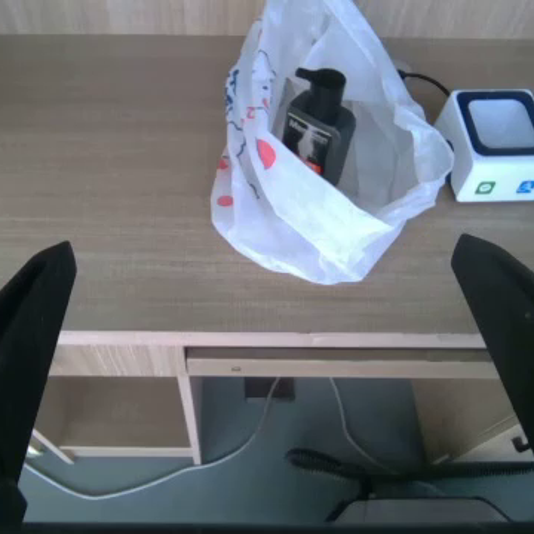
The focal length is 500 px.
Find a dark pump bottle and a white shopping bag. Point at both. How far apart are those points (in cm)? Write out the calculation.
Dark pump bottle: at (318, 126), depth ≈ 44.2 cm
White shopping bag: at (309, 214), depth ≈ 40.8 cm
Offset in the image plane ≈ 8.4 cm
Depth offset = 44.2 − 40.8 = 3.4 cm
Total distance = √(offset in the image plane² + depth offset²) = √(8.4² + 3.4²) = 9.1 cm
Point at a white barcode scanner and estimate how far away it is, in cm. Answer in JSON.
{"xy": [502, 144], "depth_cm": 48.4}
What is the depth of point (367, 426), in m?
1.066
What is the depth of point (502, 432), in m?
0.760
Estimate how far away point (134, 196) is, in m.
0.513
